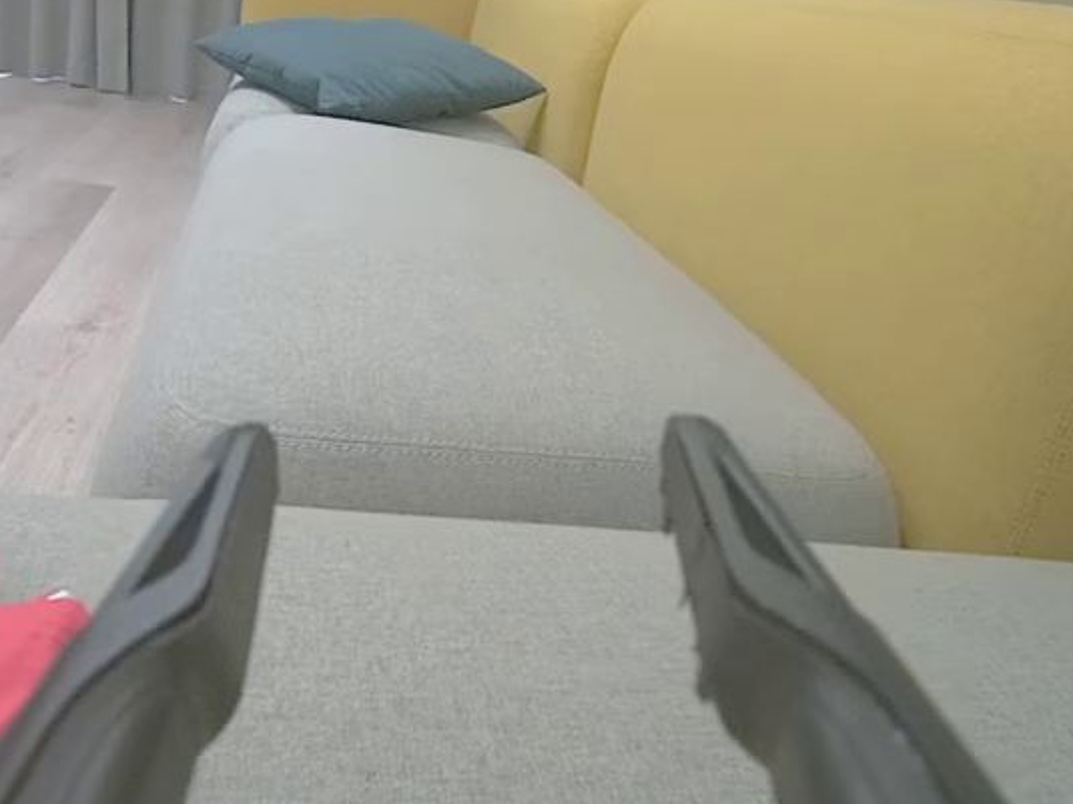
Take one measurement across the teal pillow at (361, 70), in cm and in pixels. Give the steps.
True span: about 55.4 cm
Edges: (227, 67), (527, 74)
Span in pixels = sqrt((527 - 227)^2 + (74 - 67)^2) = 300 px
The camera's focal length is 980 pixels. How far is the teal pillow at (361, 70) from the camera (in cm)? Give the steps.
Depth = focal length * true span / span in pixels = 980 * 55.4 / 300 = 181.0 cm
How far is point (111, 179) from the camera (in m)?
2.398
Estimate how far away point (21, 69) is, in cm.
346.2
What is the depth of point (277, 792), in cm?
28.9
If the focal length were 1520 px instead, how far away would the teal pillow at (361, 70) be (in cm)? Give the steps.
Depth = focal length * true span / span in pixels = 1520 * 55.4 / 300 = 280.7 cm
